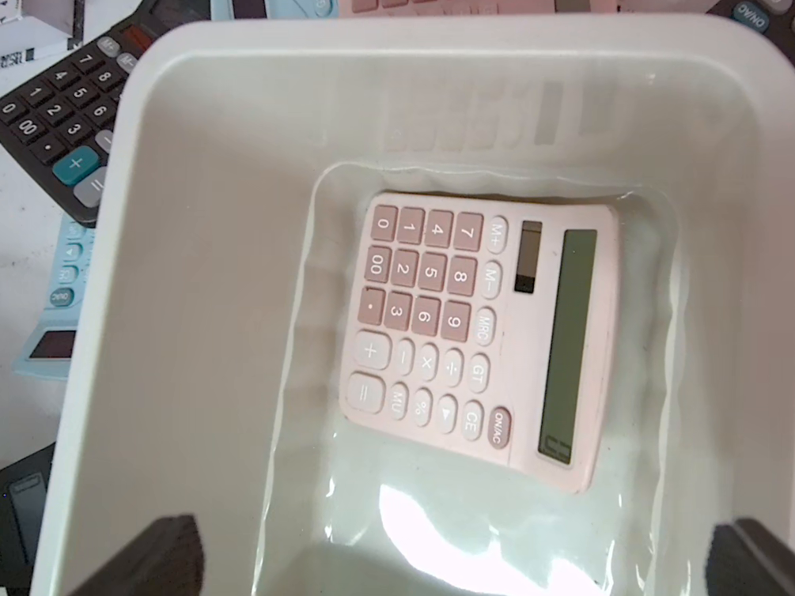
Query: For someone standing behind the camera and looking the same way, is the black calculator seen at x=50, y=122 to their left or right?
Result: Left
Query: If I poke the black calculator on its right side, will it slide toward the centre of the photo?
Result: No
